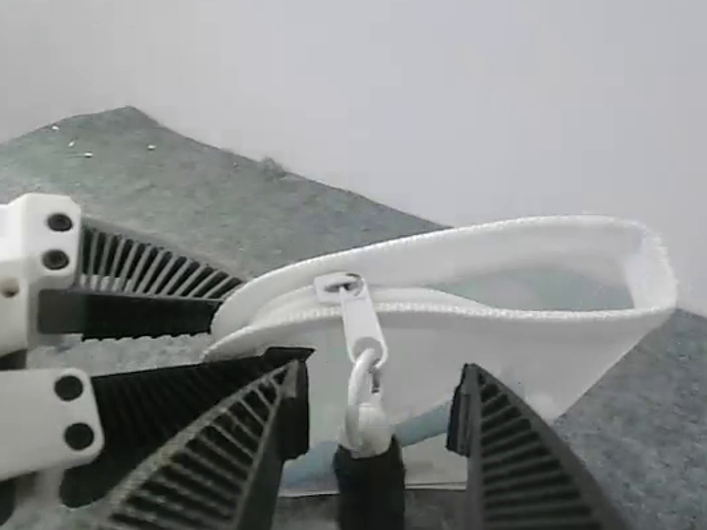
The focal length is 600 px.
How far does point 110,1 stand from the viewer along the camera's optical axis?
2.080ft

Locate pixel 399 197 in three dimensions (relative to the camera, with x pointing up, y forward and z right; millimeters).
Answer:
(63, 552, 42)

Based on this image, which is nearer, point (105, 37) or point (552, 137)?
point (552, 137)

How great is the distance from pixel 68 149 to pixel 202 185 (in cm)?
16.5

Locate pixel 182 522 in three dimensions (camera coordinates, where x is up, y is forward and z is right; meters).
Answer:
(-0.035, 0.082, -0.023)

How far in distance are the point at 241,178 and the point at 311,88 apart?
114mm

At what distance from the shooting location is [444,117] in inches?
19.25

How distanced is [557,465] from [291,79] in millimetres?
505

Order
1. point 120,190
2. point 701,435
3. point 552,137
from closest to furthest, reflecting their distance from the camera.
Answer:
1. point 701,435
2. point 552,137
3. point 120,190

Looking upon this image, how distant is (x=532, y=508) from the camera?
91 mm

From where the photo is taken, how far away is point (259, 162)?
62.3cm

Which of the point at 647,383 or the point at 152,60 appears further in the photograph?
the point at 152,60

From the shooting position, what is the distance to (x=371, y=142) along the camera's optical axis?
0.54m

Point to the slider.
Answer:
[344, 291]

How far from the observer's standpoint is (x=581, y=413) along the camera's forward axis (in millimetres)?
364

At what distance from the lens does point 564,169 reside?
0.46 meters

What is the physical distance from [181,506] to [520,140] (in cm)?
43.0

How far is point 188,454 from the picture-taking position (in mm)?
94
